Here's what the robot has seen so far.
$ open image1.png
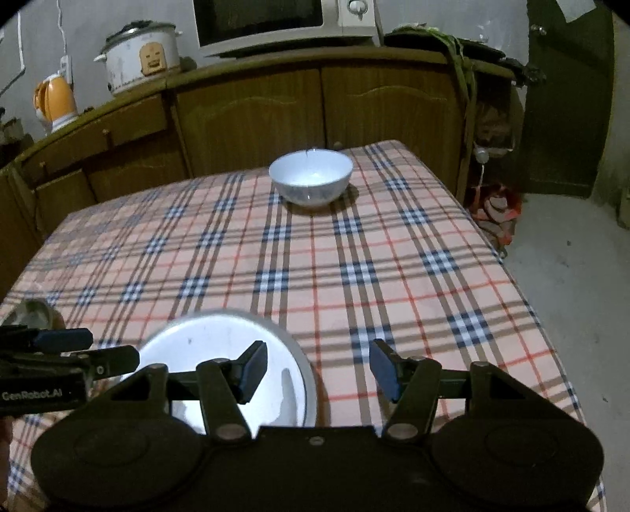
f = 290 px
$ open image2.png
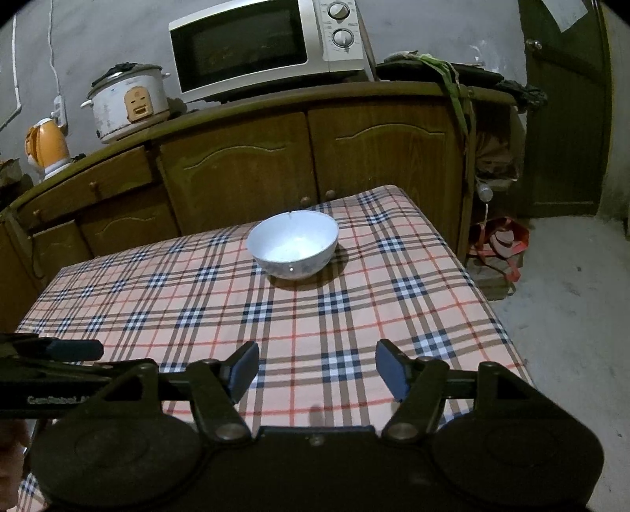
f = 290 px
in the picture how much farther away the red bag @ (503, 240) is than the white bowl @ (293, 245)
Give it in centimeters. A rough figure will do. Roughly 44cm.
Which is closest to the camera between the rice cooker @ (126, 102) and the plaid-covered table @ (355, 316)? The plaid-covered table.
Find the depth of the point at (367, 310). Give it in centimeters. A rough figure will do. Roughly 35cm.
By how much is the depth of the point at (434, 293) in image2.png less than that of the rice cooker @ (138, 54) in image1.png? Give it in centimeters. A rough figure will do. 23cm.
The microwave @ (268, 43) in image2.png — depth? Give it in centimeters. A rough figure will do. Roughly 53cm.
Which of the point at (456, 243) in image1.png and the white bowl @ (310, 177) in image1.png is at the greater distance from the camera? The white bowl @ (310, 177) in image1.png.
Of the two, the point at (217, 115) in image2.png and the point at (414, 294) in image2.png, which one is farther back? The point at (217, 115) in image2.png.
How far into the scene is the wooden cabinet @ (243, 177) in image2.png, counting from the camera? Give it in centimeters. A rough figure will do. Roughly 66cm.
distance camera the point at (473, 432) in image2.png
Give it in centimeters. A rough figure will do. Roughly 5cm.
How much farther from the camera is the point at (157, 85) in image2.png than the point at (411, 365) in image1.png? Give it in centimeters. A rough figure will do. 61cm.
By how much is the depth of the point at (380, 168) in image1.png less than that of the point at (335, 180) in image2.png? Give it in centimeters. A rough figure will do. 12cm.
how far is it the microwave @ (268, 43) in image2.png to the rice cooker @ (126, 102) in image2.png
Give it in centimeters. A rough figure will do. Roughly 48cm.
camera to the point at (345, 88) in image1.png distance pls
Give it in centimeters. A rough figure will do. Roughly 59cm.
